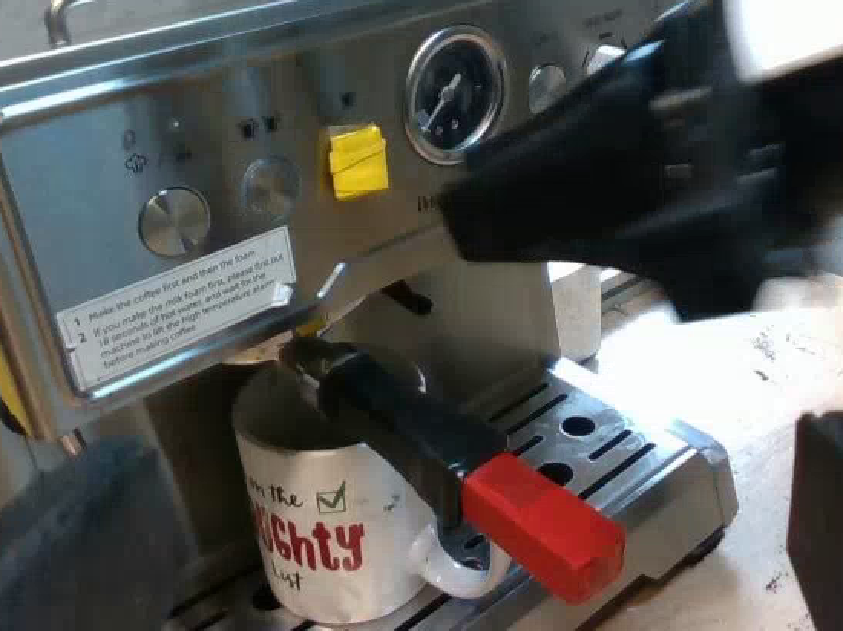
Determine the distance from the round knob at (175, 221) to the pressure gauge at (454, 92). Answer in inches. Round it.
about 4 in

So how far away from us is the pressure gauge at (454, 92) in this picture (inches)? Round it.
about 12 in

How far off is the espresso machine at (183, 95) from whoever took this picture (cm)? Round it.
about 24 cm

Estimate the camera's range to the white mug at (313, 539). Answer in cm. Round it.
about 37 cm

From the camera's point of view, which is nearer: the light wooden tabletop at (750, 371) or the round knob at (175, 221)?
the round knob

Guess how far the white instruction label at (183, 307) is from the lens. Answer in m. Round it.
about 0.26 m

